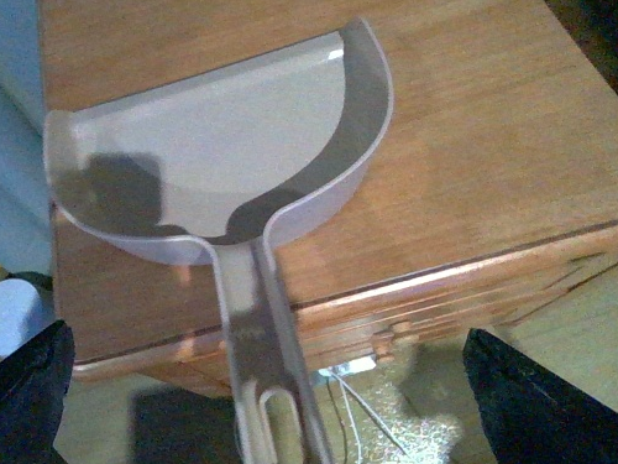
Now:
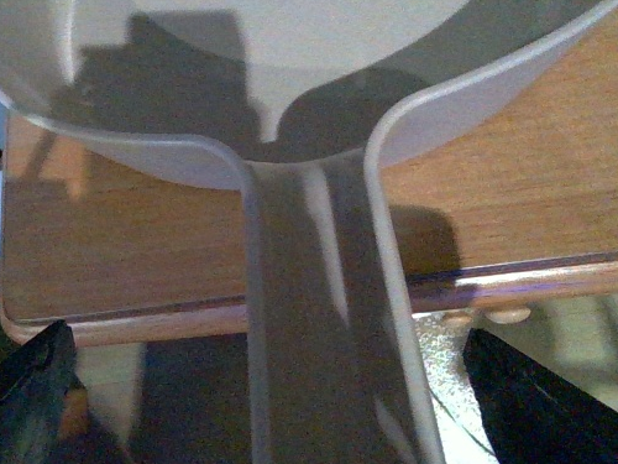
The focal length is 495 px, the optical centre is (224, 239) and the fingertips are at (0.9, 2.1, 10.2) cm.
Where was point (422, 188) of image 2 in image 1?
[309, 252]
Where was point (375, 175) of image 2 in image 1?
[269, 249]
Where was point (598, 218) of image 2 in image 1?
[399, 258]
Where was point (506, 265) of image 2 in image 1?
[358, 288]
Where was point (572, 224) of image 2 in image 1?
[387, 262]
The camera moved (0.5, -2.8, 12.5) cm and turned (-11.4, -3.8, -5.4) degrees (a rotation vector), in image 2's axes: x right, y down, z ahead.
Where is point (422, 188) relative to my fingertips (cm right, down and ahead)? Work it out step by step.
In image 1: (309, 252)
Lens distortion: small
With the camera's turn undone = (309, 252) rotated by (11.4, 3.8, 5.4) degrees = (348, 162)
Disparity in x = 348 - 422 = -74 px
Pixels from centre = 348 - 224 = 124 px
Depth = (focal length · move right - pixels from centre · move ahead) / disparity = (495 · 0.5 - 124 · 12.5) / (-74) = (247.5 - 1550) / (-74) = -1302.5 / (-74) = 17.6 cm
Right of the camera = (x - centre x) · depth / focal length = (422 - 224) · 17.6 / 495 = 7.0 cm
Down from the camera = (y - centre y) · depth / focal length = (188 - 239) · 17.6 / 495 = -1.8 cm
Offset = (right, down, depth) - fingertips = (7.0, -1.8, 17.6) - (0.9, 2.1, 10.2) = (6.1, -3.9, 7.4) cm
Is that point where the fingertips would close? no
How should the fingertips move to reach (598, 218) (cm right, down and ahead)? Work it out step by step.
In image 1: (399, 258)
Lens distortion: small
With the camera's turn undone = (399, 258) rotated by (11.4, 3.8, 5.4) degrees = (441, 177)
Disparity in x = 441 - 598 = -157 px
Pixels from centre = 441 - 224 = 217 px
Depth = (focal length · move right - pixels from centre · move ahead) / disparity = (495 · 0.5 - 217 · 12.5) / (-157) = (247.5 - 2712.5) / (-157) = -2465 / (-157) = 15.7 cm
Right of the camera = (x - centre x) · depth / focal length = (598 - 224) · 15.7 / 495 = 11.9 cm
Down from the camera = (y - centre y) · depth / focal length = (218 - 239) · 15.7 / 495 = -0.7 cm
Offset = (right, down, depth) - fingertips = (11.9, -0.7, 15.7) - (0.9, 2.1, 10.2) = (11.0, -2.8, 5.5) cm
Is that point where the fingertips would close? no
